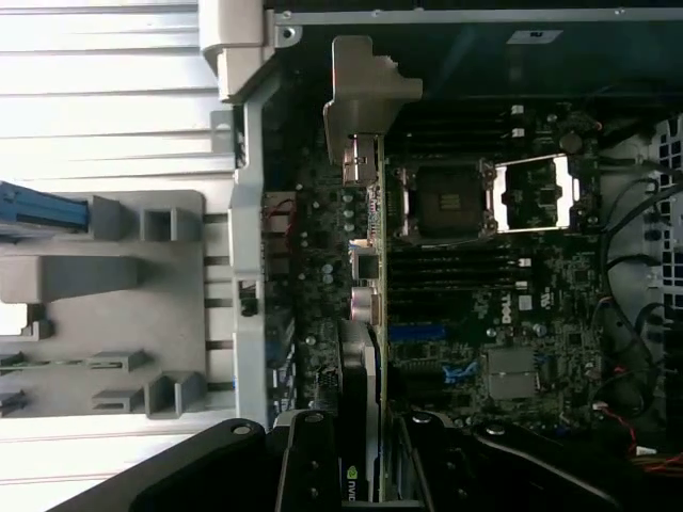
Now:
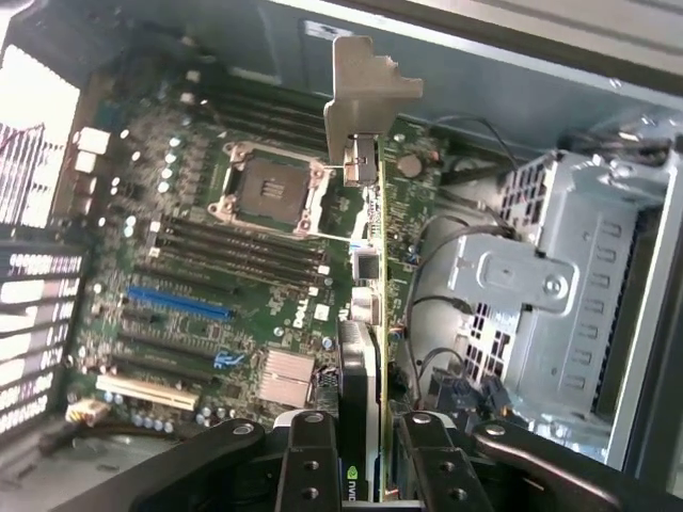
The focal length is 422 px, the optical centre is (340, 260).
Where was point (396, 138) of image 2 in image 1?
[549, 118]
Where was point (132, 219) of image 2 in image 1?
[328, 266]
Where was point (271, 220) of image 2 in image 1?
[456, 230]
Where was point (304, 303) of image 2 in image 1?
[507, 299]
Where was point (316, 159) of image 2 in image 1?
[483, 160]
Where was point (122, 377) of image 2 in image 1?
hidden
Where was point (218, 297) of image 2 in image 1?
[425, 316]
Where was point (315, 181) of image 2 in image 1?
[487, 182]
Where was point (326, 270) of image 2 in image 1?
[527, 262]
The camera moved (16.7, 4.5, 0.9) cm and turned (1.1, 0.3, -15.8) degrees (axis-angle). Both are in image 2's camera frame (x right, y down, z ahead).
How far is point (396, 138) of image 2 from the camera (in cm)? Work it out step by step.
In image 1: (549, 118)
Lens distortion: small
Without the rotation = (549, 118) rotated by (-1.1, -0.3, 15.8) degrees = (575, 189)
Shift in x = 575 - 396 = 179 px
Pixels from centre = 575 - 340 = 235 px
Depth = (focal length × move right - pixels from centre × move ahead) / shift = (422 × 16.7 - 235 × 0.9) / 179 = (7047.4 - 211.5) / 179 = 6835.9 / 179 = 38.2 cm
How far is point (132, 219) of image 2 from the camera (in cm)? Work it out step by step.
In image 1: (328, 266)
Lens distortion: small
Without the rotation = (328, 266) rotated by (-1.1, -0.3, 15.8) degrees = (324, 270)
Shift in x = 324 - 132 = 192 px
Pixels from centre = 324 - 340 = -16 px
Depth = (focal length × move right - pixels from centre × move ahead) / shift = (422 × 16.7 - (-16) × 0.9) / 192 = (7047.4 - (-14.4)) / 192 = 7061.8 / 192 = 36.8 cm
